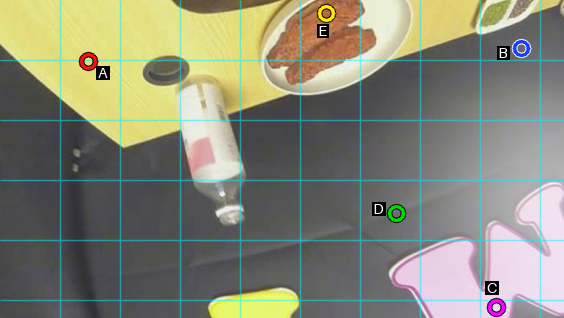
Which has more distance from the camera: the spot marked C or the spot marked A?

The spot marked C.

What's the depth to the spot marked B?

Around 57.5cm.

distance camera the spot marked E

Around 34.6cm.

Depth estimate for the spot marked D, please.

Around 56.2cm.

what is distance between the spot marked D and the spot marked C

Around 28.3cm.

